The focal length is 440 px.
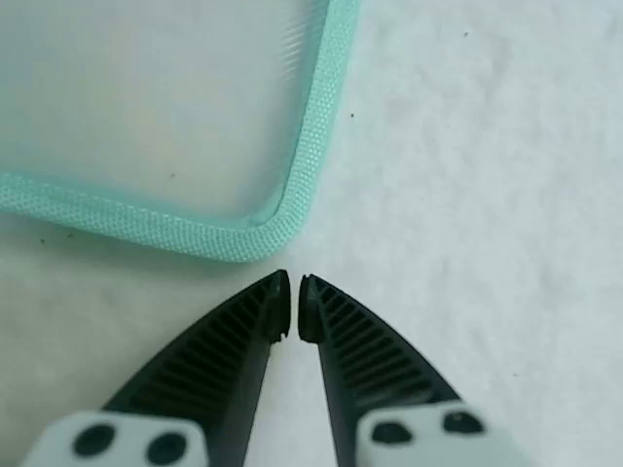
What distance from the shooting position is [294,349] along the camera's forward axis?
16.1cm

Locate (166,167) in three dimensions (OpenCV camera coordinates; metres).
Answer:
(-0.054, -0.024, 0.157)

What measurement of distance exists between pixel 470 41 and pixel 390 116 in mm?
46

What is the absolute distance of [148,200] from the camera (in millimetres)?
154

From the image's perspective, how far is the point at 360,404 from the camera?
0.287 feet

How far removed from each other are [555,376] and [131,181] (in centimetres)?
17.7

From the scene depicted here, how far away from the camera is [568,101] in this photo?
18.1 centimetres

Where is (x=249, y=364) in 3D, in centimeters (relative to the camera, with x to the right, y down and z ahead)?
(-1.6, 3.1, 10.3)

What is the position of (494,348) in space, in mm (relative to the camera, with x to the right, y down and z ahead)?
(68, 45, 172)

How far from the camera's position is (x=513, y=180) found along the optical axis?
0.177 meters

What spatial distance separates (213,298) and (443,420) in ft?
0.322

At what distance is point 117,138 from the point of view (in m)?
0.155

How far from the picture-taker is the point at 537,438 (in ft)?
0.566

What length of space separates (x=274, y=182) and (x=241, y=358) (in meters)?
0.076

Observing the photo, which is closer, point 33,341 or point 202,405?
point 202,405

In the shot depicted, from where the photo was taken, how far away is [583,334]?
17.8 centimetres

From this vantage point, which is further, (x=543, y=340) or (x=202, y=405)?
(x=543, y=340)

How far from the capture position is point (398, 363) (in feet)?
0.320

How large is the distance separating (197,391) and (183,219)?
0.074m

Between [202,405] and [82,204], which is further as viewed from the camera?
[82,204]

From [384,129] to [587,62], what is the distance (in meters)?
0.092
